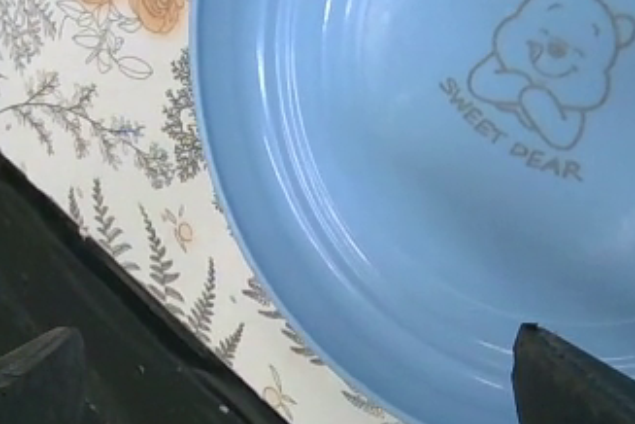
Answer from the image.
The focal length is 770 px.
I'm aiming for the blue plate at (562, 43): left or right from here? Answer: Right
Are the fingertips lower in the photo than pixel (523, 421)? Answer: No
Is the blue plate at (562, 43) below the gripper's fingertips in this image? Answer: No
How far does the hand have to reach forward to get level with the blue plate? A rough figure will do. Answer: 7 cm
